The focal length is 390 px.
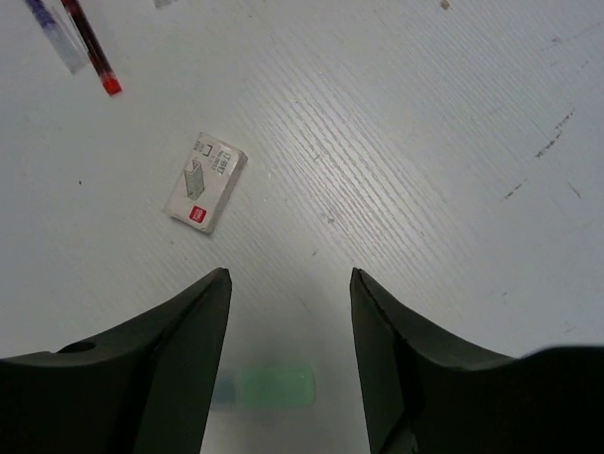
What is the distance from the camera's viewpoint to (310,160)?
248mm

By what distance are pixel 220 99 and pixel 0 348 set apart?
0.22 m

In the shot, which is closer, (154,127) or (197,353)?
(197,353)

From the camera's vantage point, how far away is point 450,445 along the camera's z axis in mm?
57

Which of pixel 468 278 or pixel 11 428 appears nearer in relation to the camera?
pixel 11 428

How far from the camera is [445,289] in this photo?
0.24m

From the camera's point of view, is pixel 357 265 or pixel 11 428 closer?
pixel 11 428

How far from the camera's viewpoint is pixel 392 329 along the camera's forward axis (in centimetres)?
8.9

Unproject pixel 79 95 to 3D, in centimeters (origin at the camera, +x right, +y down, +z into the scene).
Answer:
(-14.8, -8.7, 26.0)

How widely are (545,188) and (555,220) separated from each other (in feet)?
0.07

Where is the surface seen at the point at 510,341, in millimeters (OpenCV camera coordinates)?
(128, 70, 235)

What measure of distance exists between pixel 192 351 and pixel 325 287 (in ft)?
0.48

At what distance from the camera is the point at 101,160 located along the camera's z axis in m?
0.26

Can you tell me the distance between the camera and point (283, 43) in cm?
25.4

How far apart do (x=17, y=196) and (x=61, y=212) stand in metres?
0.03

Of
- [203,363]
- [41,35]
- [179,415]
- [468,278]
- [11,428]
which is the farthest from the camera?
[41,35]

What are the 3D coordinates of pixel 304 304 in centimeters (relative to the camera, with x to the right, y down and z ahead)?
(0.2, 4.8, 24.3)

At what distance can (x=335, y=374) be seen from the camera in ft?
0.78

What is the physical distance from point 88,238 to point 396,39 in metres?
0.24

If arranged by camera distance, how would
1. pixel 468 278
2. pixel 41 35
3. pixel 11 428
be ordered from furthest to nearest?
1. pixel 41 35
2. pixel 468 278
3. pixel 11 428

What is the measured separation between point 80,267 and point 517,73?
1.006 ft

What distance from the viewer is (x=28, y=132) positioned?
10.24 inches

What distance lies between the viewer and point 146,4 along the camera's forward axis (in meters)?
0.26
